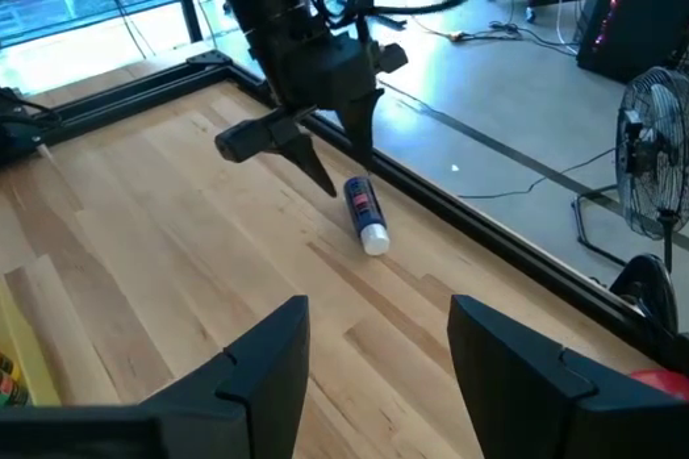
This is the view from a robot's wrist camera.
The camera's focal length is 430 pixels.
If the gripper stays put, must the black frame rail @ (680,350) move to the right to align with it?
Nope.
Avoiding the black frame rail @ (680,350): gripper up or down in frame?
Up.
